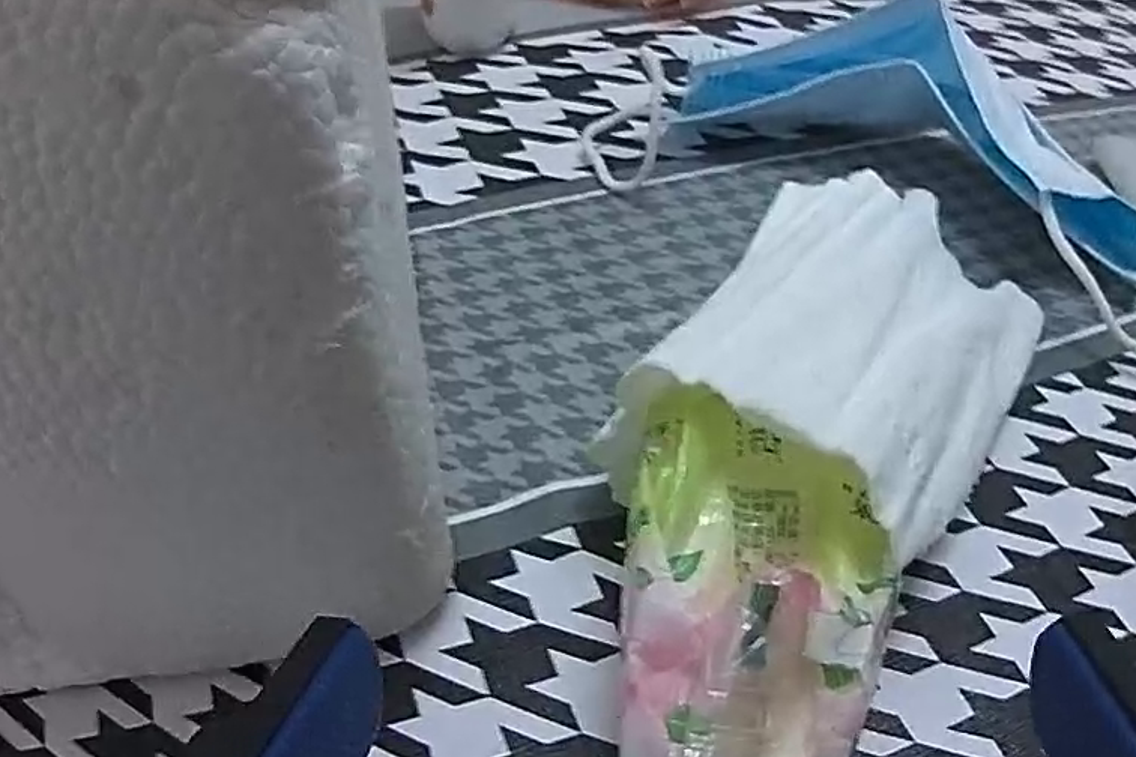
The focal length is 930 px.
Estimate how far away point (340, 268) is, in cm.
10.3
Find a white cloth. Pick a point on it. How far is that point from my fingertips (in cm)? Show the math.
Where the fingertips would meet: at (702, 610), depth ≈ 13.1 cm
White cloth: at (849, 331), depth ≈ 16.5 cm
Forward = object depth − fingertip depth = 16.5 − 13.1 = 3.4 cm
Right of the fingertips ≈ 2.7 cm
Down from the fingertips ≈ -4.2 cm
Straight-line distance = √(forward² + right² + down²) = √(3.4² + 2.7² + (-4.2)²) = 6.0 cm
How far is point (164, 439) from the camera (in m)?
0.107
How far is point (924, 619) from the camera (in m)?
0.160
